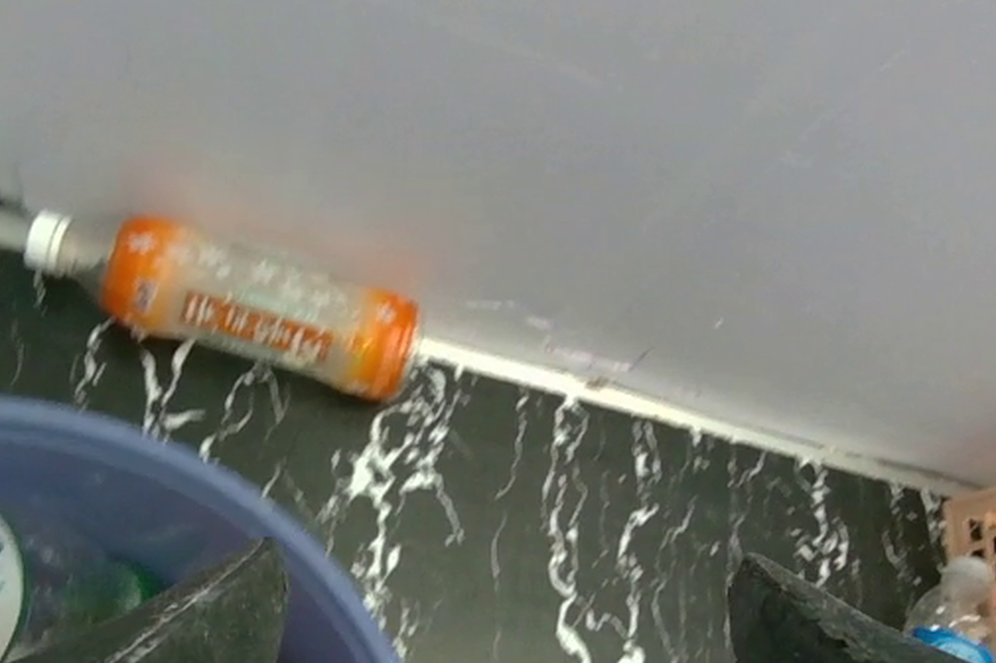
Operator: Toward the bottle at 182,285 in the image: is the blue bin at 148,500 moved up or down?
Robot: up
Operator: Hey, the place where the white cap at 50,225 is: how would the bottle at 182,285 have to move to get there, in the camera's left/right, up/down and forward/back? I need it in inches. Use signs: + is right and up and forward.
Robot: (-2.8, +1.3, -0.1)
Operator: Which way — left or right — should the gripper slide to avoid the blue bin at 148,500?
Robot: right
Operator: With respect to the white cap at 50,225, where is the blue bin at 148,500 in depth from the camera: farther or closer?
Robot: closer
